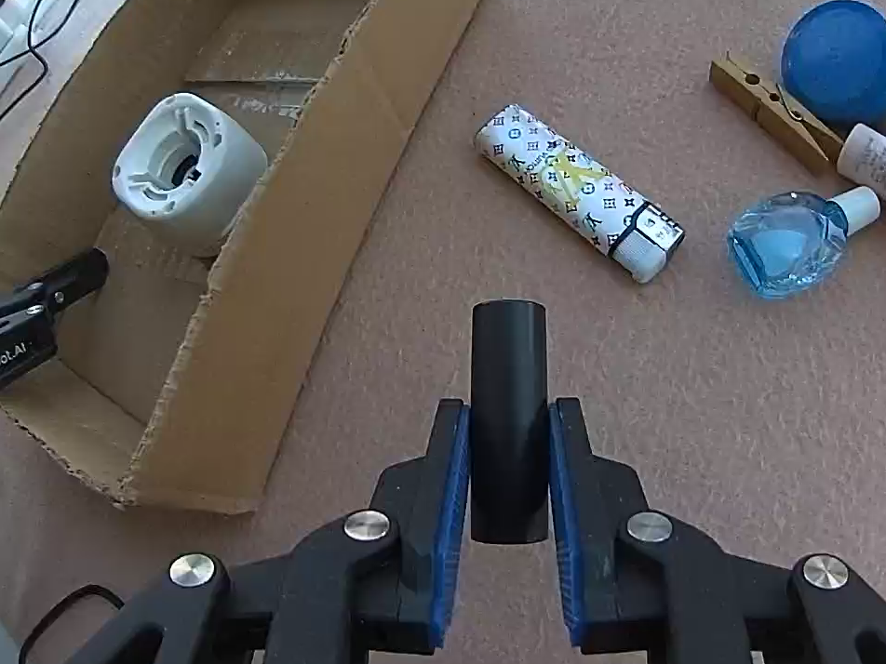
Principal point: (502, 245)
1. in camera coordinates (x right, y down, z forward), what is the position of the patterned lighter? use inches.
(0.7, -1.2, 7.5)
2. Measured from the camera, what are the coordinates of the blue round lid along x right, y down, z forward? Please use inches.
(4.7, -2.8, 6.6)
